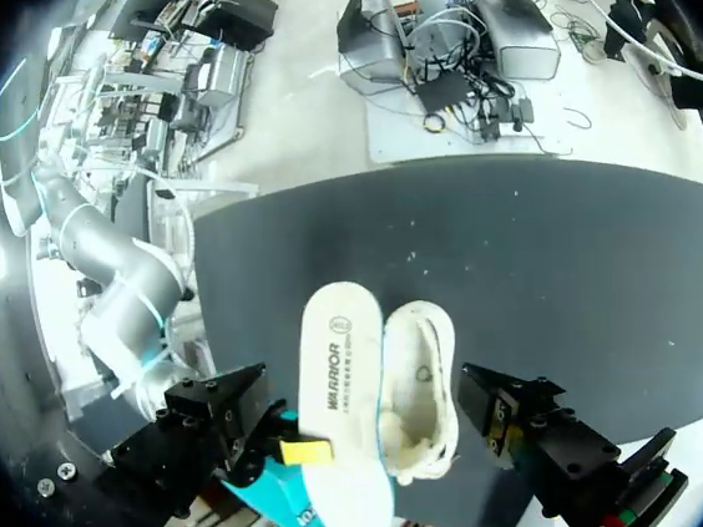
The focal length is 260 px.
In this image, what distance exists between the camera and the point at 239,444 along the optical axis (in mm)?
75

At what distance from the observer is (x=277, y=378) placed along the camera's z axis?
47.1 cm

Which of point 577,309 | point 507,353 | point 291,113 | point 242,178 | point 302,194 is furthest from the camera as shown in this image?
point 242,178

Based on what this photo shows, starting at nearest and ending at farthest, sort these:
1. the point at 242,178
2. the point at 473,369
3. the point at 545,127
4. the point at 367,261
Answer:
the point at 473,369 → the point at 367,261 → the point at 545,127 → the point at 242,178

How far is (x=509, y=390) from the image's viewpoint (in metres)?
0.068

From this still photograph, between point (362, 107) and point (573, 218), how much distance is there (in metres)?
1.102

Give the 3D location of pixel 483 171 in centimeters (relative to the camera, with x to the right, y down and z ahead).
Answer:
(14.0, -10.2, 24.8)

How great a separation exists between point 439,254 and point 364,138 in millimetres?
953

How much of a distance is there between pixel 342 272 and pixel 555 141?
87.9cm

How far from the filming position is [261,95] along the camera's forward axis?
140.5 cm

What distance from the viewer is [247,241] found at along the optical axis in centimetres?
45.7

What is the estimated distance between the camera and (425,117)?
2.809 ft

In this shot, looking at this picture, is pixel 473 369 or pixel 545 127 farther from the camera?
pixel 545 127

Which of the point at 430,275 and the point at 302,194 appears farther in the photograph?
the point at 302,194

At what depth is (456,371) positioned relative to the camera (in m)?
0.288

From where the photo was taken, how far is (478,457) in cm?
27.7

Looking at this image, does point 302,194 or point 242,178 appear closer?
point 302,194

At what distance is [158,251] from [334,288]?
276 mm

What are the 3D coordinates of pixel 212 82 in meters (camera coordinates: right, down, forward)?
(-0.923, -1.194, 1.242)

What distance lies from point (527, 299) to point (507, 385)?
21.4 centimetres

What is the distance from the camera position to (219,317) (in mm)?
552

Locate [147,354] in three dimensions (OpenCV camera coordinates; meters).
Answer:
(-0.269, 0.112, 0.253)

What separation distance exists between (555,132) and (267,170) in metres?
1.424
